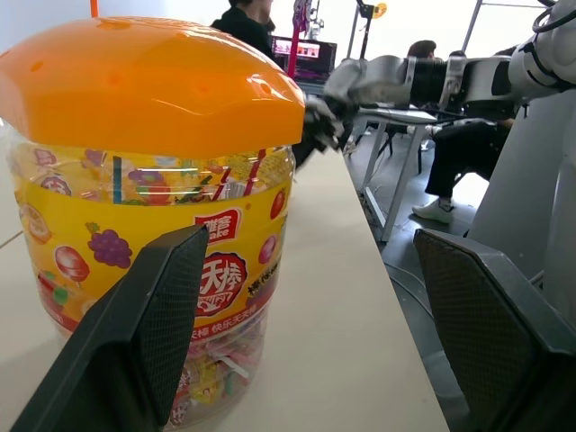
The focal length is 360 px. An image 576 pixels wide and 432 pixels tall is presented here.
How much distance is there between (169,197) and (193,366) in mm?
98

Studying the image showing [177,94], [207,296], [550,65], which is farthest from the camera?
[550,65]

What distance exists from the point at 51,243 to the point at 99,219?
26mm

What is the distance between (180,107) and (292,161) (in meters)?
0.065

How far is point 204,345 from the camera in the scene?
169 mm

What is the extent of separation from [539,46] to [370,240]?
0.267 meters

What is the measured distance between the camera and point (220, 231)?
13.8 centimetres

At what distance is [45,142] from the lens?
0.108 meters

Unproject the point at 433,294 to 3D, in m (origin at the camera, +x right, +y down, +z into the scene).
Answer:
(0.038, 0.020, 0.090)

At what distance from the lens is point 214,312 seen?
157mm

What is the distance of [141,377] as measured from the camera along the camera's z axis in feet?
0.199

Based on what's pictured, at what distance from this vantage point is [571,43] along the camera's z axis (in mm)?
324

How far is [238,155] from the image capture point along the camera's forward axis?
12.9 centimetres

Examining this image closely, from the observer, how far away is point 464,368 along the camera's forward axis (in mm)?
74

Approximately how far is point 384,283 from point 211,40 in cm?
30.5

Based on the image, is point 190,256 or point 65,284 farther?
point 65,284

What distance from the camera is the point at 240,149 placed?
12.4 cm

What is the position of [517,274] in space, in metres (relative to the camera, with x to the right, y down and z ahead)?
(0.045, 0.011, 0.069)

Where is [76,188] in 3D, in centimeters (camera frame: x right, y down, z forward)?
(-6.8, -1.0, 11.5)

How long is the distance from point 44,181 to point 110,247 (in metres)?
0.030

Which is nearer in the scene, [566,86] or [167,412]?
[167,412]

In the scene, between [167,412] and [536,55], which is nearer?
[167,412]

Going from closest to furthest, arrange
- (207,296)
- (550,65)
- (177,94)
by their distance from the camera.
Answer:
(177,94) → (207,296) → (550,65)
